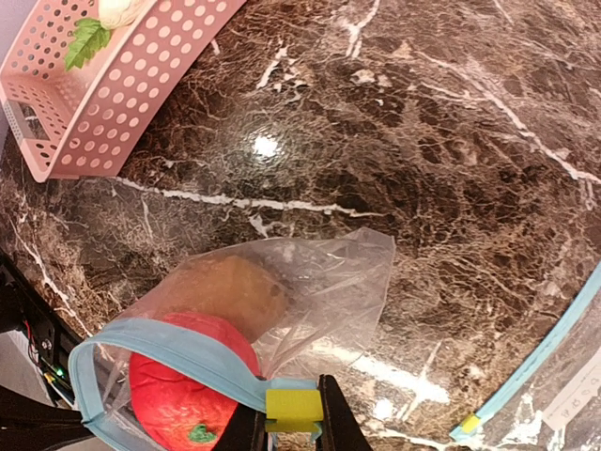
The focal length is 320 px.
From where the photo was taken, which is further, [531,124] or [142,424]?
[531,124]

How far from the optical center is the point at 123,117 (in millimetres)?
223

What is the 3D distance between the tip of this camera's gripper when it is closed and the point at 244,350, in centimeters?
4.1

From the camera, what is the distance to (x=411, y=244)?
0.202 metres

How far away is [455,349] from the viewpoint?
0.193 m

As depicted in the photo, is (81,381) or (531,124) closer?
(81,381)

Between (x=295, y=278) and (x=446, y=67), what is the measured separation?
18.6 cm

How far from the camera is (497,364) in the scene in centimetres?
18.3

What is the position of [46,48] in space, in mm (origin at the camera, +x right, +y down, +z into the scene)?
(-286, -207, 260)

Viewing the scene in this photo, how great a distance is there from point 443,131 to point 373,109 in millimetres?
51

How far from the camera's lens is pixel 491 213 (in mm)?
186

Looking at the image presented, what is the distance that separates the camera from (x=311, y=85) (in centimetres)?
21.8

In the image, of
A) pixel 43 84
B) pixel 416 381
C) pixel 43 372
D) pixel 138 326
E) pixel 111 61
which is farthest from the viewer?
pixel 43 372

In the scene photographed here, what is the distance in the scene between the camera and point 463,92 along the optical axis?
0.617ft

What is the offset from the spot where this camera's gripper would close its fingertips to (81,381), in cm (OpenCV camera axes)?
(-10.4, 2.4, 2.9)

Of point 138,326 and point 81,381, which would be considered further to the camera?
point 81,381

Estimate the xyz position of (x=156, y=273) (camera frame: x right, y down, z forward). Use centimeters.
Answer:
(-11.6, 4.1, 25.8)

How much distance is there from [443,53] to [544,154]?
0.101 meters

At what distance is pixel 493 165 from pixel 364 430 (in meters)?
0.215

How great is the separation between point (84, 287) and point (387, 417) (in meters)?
0.312

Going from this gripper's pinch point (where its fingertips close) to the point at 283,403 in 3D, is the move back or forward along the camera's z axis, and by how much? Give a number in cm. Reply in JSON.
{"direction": "back", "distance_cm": 1.8}

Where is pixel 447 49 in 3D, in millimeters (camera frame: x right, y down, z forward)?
(112, -127, 189)

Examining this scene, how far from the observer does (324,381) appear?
0.280 ft

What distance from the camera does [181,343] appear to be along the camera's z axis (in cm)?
9.0

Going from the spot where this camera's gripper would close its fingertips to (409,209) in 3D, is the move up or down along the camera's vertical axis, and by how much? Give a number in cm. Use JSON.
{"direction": "up", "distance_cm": 6.3}

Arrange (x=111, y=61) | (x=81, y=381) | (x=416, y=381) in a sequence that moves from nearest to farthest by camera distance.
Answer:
(x=81, y=381) < (x=111, y=61) < (x=416, y=381)

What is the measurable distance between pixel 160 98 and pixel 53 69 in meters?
0.198
